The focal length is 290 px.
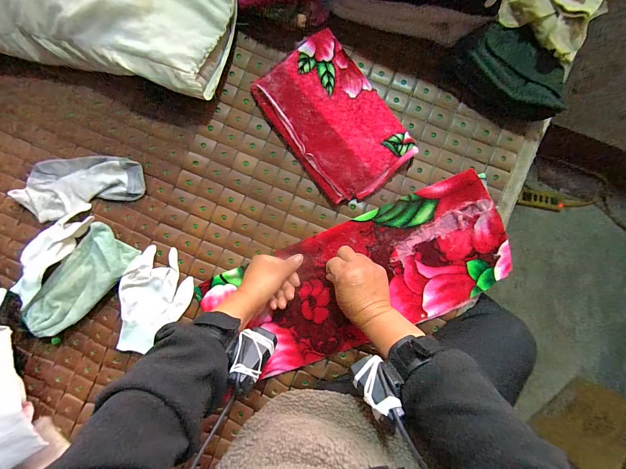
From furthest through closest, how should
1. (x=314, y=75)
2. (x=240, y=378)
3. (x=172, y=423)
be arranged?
1. (x=314, y=75)
2. (x=240, y=378)
3. (x=172, y=423)

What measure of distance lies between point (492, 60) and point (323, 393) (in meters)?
0.518

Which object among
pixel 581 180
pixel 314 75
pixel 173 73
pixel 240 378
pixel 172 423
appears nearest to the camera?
pixel 172 423

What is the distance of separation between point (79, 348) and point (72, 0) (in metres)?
0.517

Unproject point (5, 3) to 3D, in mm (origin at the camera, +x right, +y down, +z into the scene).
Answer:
(-435, -328, 406)

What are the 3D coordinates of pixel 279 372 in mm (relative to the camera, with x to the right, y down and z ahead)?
(-52, 215, 446)

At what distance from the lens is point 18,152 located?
486mm

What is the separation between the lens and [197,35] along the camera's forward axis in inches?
16.12

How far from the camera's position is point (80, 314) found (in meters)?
0.448

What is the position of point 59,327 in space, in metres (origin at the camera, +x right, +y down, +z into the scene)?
(-0.400, 0.147, 0.451)

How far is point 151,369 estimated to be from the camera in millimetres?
261

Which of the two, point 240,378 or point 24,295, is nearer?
point 240,378

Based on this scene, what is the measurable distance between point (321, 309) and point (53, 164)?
50.1cm

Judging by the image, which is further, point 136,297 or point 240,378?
point 136,297

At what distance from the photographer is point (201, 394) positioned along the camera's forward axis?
27.3cm

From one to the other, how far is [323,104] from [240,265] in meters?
0.287

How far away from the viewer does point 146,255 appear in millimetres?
449

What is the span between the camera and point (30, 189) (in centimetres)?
47.8

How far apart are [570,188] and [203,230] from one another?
1315 mm

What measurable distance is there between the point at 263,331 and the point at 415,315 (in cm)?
23.1

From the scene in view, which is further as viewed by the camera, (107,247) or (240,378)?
(107,247)

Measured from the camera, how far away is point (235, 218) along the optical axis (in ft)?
1.546

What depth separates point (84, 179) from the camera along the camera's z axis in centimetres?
47.6
